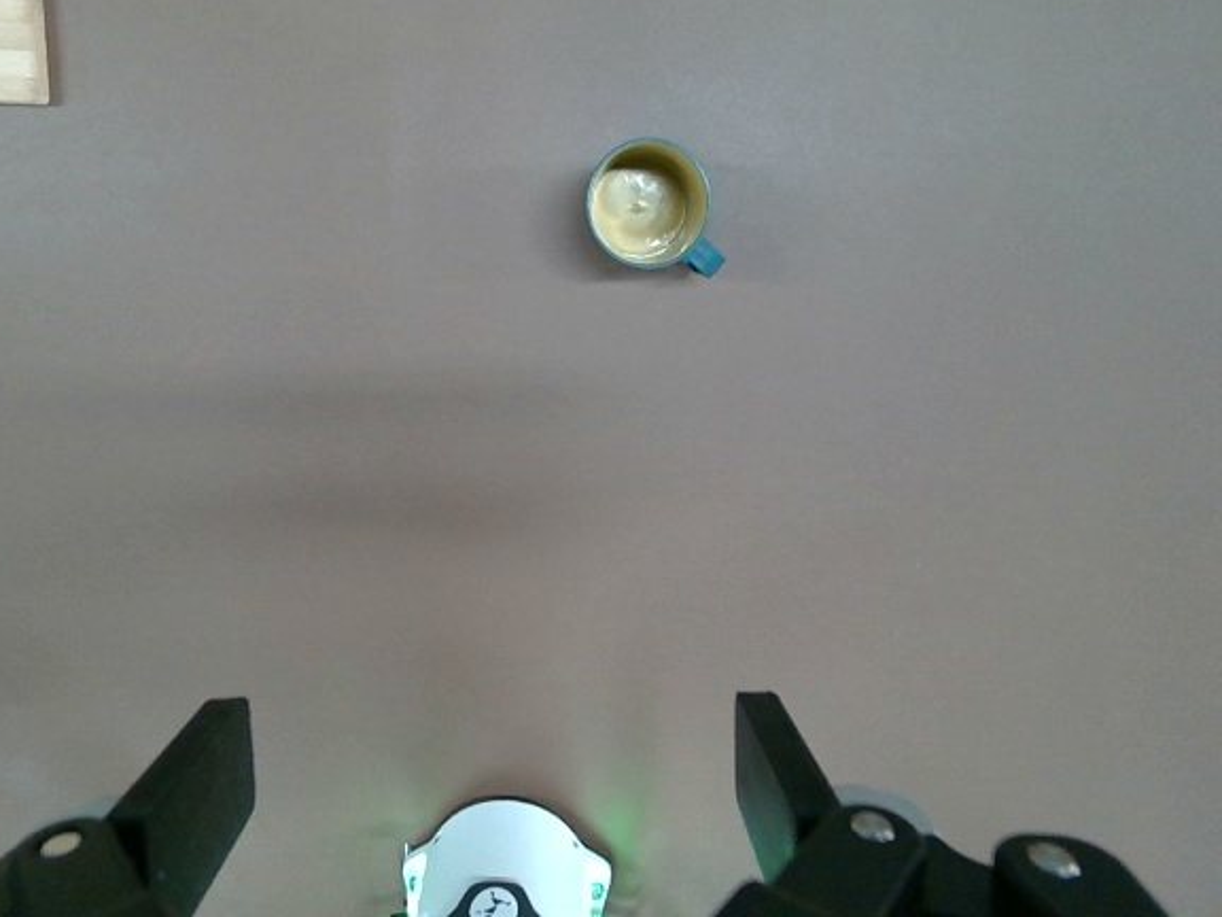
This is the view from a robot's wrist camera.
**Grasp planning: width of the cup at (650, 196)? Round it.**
about 9 cm

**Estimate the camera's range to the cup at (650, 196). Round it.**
about 62 cm

